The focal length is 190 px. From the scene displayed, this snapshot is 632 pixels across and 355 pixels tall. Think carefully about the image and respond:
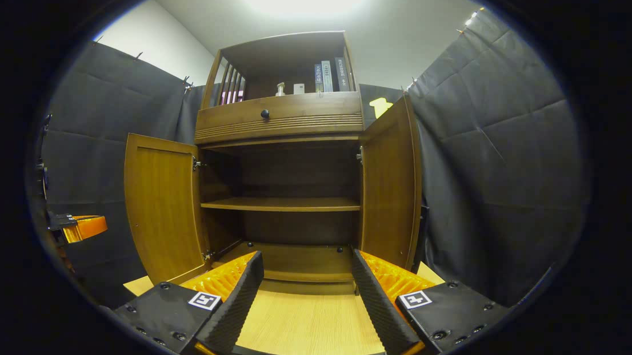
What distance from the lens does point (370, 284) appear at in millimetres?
95

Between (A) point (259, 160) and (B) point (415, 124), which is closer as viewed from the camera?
(B) point (415, 124)

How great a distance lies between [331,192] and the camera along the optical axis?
33.67 inches

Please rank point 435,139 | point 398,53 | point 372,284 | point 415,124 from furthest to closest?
point 398,53
point 435,139
point 415,124
point 372,284

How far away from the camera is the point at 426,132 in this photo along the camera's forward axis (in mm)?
1049

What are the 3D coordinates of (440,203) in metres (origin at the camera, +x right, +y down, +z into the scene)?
(0.739, 0.174, 0.899)

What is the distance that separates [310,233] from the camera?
0.89 m

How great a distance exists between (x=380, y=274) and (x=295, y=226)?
0.84 meters

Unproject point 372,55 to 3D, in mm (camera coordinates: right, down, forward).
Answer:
(524, -1233, 1232)

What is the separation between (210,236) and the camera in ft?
1.93

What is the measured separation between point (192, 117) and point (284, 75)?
28.48 inches

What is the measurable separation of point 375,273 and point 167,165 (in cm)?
58.1

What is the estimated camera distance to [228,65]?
2.210ft

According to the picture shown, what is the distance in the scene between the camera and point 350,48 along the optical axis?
1.753ft

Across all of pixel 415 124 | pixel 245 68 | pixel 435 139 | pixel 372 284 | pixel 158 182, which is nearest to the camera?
pixel 372 284

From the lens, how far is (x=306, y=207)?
0.52 metres

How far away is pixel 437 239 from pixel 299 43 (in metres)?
1.37

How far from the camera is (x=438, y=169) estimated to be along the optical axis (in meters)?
0.94

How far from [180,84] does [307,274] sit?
162.3cm

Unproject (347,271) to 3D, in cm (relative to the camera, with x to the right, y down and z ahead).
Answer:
(11.9, 38.6, 57.9)

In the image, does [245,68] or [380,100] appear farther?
[380,100]

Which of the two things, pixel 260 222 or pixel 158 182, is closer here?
pixel 158 182

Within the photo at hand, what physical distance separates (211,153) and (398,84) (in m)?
1.54
